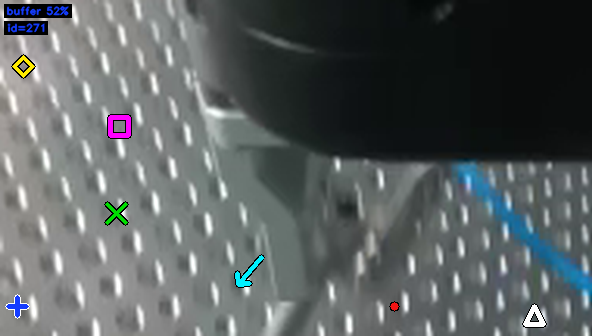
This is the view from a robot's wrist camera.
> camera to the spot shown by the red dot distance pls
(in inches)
Its depth is about 14.0 inches.
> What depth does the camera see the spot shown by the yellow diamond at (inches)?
It's roughly 15.0 inches from the lens.
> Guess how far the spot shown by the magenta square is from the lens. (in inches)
14.8 inches or so.
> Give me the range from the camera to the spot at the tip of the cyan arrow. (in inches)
Around 13.5 inches.
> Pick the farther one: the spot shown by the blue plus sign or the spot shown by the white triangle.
The spot shown by the white triangle is further away.
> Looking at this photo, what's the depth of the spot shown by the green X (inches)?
Roughly 13.7 inches.
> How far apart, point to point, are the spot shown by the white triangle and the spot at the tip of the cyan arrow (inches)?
Looks like 4.9 inches.
